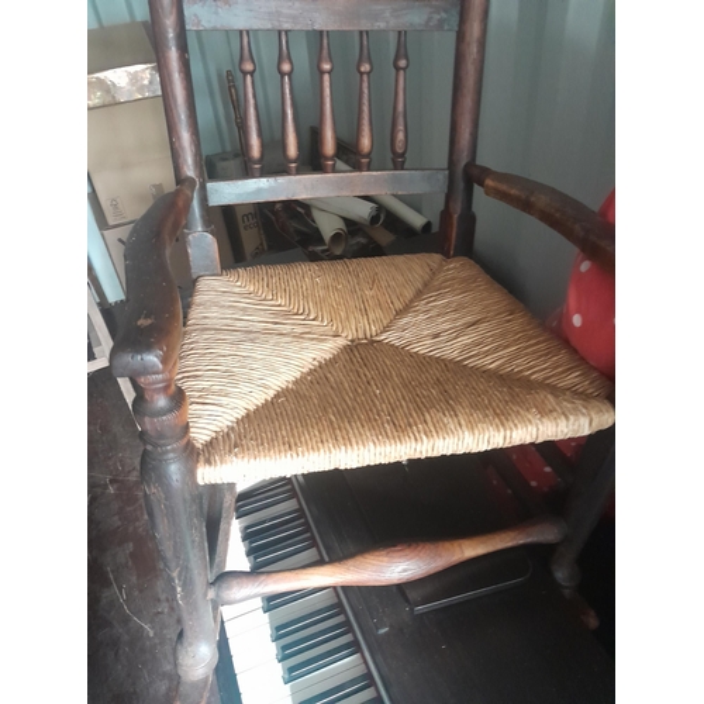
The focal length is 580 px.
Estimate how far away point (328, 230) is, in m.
1.41
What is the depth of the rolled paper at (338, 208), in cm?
140.8
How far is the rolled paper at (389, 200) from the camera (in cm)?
137.4
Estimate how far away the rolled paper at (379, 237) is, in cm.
139.3
